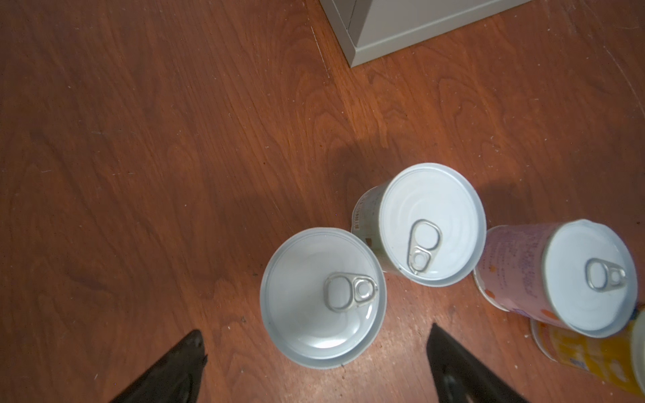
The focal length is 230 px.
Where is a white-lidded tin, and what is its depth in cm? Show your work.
Location: (417, 217)
Opposite edges: (389, 181), (466, 275)
Apparent size = √((466 − 389)² + (275 − 181)²) = 122 px
Real size ≈ 7.5 cm
Distance from the camera = focal length × real size ÷ apparent size = 230 × 7.5 ÷ 122 = 14.1 cm
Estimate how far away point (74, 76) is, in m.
0.190
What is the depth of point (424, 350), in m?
0.198
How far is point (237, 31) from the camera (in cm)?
21.2
